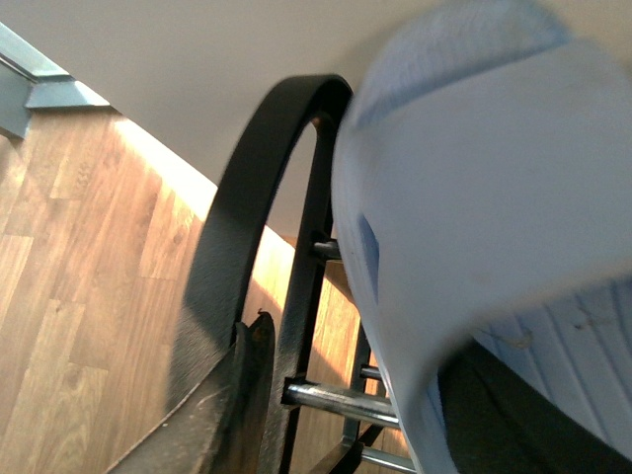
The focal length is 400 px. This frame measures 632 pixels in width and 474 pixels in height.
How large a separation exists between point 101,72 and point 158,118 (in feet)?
0.166

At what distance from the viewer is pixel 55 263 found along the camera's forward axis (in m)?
0.842

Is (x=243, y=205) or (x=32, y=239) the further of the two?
(x=32, y=239)

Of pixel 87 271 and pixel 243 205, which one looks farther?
pixel 87 271

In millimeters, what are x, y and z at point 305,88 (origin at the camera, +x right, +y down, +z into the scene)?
(-3, -48, 121)

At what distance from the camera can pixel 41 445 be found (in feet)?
2.314

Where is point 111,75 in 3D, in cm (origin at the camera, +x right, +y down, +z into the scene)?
(-13.1, -10.7, 25.1)

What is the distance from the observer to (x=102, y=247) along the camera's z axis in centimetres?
82.2

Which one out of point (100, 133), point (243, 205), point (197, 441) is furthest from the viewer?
point (100, 133)

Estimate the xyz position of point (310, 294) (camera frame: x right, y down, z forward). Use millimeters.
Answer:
(-2, 21, 161)

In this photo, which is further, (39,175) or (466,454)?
(39,175)

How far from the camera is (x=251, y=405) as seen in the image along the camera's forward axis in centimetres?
7.6

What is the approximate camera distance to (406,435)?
0.279ft

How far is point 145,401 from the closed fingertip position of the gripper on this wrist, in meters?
0.686

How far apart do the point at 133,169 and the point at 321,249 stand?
827mm

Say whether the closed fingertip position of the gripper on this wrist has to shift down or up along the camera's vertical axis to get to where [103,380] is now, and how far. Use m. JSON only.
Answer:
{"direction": "down", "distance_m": 0.230}

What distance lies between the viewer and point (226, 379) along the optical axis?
0.073 meters

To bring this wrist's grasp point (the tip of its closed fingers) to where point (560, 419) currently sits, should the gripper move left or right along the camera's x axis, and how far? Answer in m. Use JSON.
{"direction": "right", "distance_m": 0.032}

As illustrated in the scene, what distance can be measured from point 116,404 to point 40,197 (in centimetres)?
54.1

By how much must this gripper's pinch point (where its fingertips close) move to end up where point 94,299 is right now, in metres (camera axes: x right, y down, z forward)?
(-0.452, 0.093, 0.682)

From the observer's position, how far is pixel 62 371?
29.41 inches

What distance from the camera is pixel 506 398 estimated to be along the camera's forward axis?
0.068 m

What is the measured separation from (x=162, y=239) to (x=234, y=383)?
30.31 inches

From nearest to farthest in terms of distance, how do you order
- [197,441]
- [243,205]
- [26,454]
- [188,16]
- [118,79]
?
[197,441], [243,205], [188,16], [118,79], [26,454]

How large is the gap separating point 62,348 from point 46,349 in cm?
4.1

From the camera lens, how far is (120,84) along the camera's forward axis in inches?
10.21

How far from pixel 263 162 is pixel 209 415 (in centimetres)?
6.5
